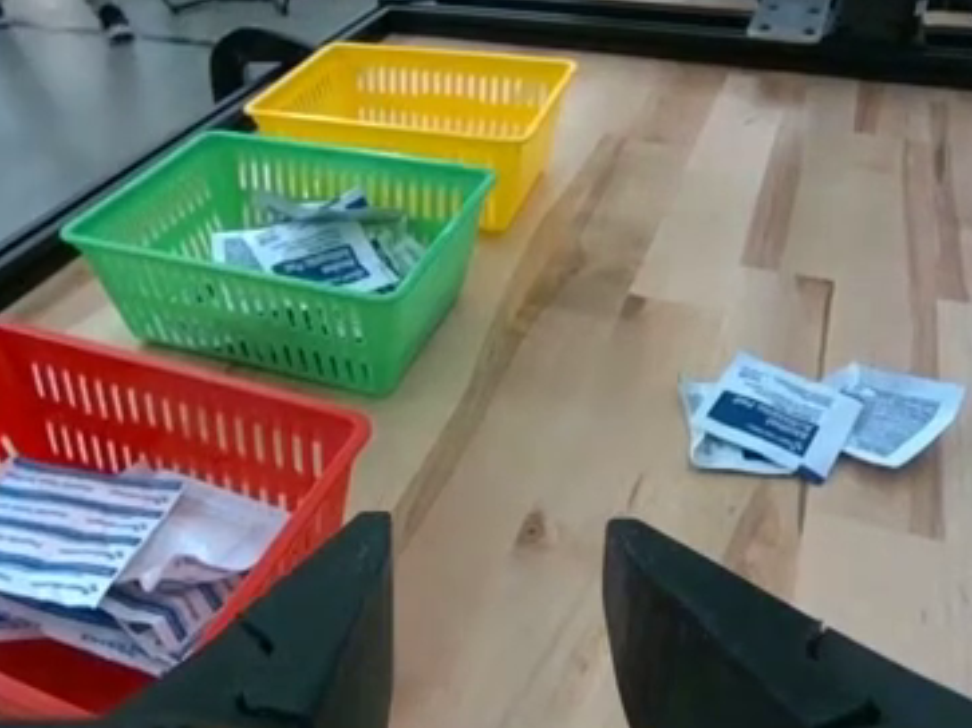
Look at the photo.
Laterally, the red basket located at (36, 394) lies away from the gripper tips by fifteen centimetres left.
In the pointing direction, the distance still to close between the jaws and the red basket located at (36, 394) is nineteen centimetres.
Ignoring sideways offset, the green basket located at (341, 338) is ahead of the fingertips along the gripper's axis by twenty-two centimetres.
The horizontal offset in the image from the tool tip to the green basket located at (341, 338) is four centimetres left.
